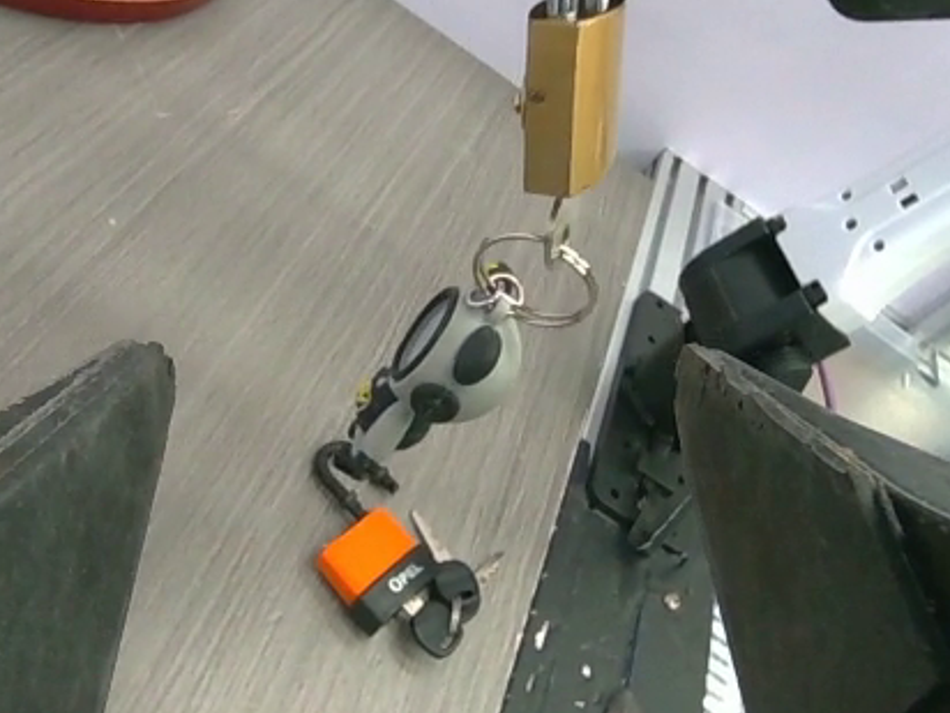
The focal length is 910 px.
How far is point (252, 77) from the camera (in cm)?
61.0
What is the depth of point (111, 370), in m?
0.126
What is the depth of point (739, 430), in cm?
12.0
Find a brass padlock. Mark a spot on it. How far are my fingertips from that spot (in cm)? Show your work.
Where the fingertips would meet: at (424, 365), depth ≈ 14.9 cm
Brass padlock: at (572, 58), depth ≈ 12.4 cm
Forward = object depth - fingertip depth = 12.4 - 14.9 = -2.5 cm
Right of the fingertips ≈ 2.1 cm
Down from the fingertips ≈ -4.5 cm
Total distance = √(forward² + right² + down²) = √((-2.5)² + 2.1² + (-4.5)²) = 5.6 cm
